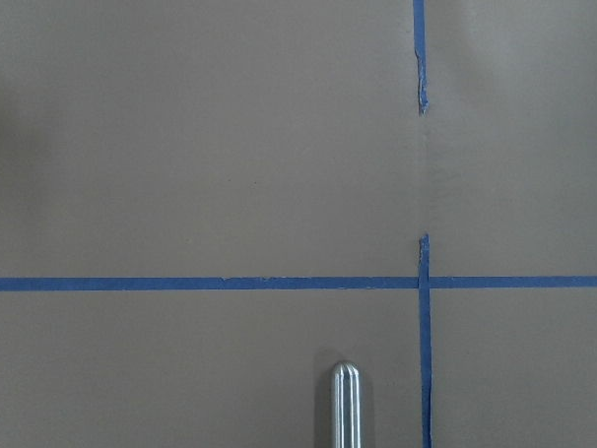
The distance from the camera to the surface at (170, 142) is 37 cm.
As the crow flies, the surface at (73, 273) to the surface at (396, 320) is 26 cm.
The distance of the surface at (81, 9) from the surface at (500, 390) is about 47 cm.
The surface at (560, 337) appears at a camera distance of 40 cm.
The surface at (560, 337) lies at a distance from the surface at (467, 331) of about 9 cm.
